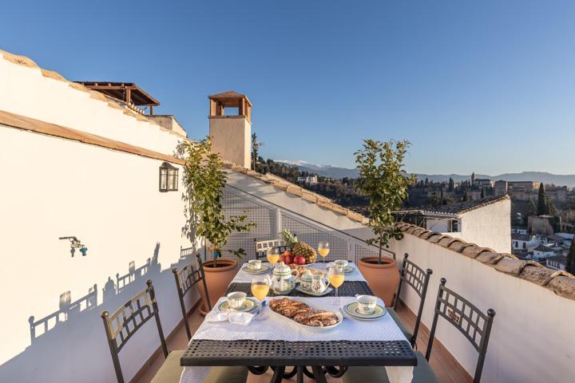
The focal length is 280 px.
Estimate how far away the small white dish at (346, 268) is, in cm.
312.2
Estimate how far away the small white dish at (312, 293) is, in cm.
246.5
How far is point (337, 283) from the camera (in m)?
2.262
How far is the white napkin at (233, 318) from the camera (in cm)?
191.6
